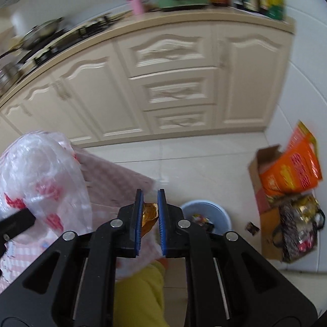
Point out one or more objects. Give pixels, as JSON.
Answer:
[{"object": "orange bag", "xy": [287, 171]}, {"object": "dark patterned bag", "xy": [298, 231]}, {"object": "light blue trash bin", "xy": [207, 214]}]

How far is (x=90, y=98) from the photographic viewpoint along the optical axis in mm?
733

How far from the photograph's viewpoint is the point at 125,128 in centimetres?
97.9

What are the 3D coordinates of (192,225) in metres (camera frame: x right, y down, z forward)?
(0.017, 0.035, 0.082)

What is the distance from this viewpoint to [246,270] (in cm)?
4.8

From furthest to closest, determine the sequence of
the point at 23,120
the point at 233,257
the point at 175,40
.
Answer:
the point at 23,120 → the point at 175,40 → the point at 233,257

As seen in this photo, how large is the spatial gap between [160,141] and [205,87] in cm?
51.2

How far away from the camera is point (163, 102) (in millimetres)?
775

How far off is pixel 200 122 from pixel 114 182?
2.328 feet

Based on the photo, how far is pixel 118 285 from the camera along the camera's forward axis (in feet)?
0.910

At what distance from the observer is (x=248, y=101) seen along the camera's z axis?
73.0 cm

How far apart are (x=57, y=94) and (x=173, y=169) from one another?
85.2cm

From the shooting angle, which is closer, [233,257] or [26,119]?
[233,257]

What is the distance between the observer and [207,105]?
30.67 inches

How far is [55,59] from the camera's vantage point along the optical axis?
0.475 meters

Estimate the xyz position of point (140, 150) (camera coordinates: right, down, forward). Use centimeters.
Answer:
(-16.3, -9.3, 108.4)

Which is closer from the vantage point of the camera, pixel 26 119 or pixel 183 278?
pixel 183 278

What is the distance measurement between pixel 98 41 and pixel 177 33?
32.4 cm
